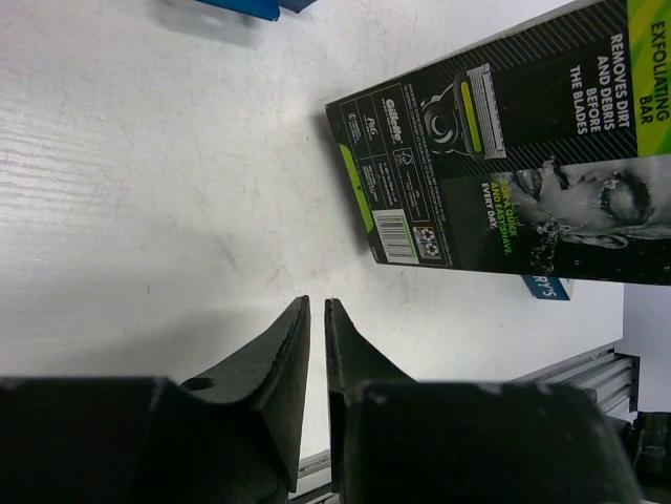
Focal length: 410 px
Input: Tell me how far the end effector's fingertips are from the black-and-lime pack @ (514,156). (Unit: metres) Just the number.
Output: 0.094
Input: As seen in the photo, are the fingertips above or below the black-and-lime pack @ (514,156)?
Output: below
